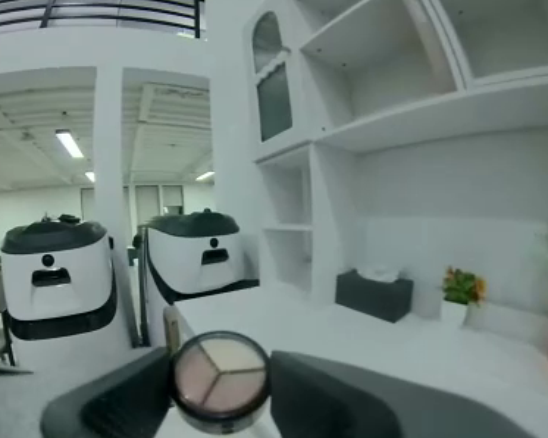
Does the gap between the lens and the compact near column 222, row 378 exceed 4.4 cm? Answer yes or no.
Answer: yes
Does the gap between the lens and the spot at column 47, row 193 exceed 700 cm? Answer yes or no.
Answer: no
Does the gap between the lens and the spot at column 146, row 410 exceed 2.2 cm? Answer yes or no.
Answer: yes
